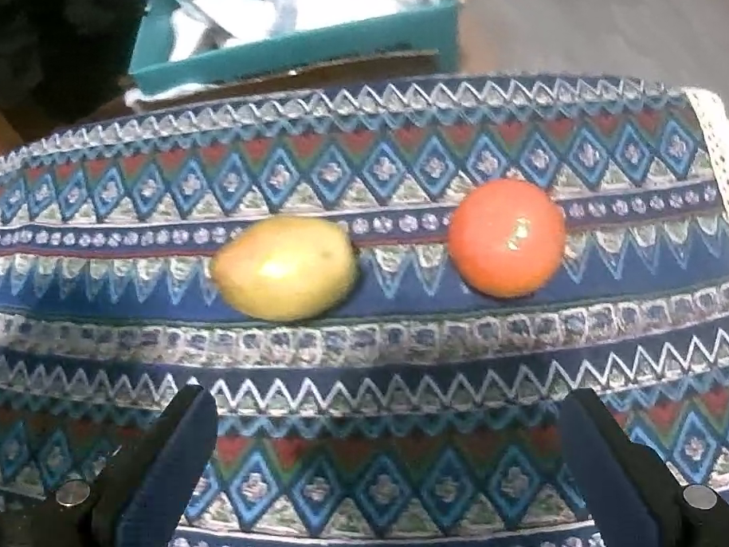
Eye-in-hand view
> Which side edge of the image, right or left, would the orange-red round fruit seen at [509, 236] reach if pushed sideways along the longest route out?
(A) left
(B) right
A
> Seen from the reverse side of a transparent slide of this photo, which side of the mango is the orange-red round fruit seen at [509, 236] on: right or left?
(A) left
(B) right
A
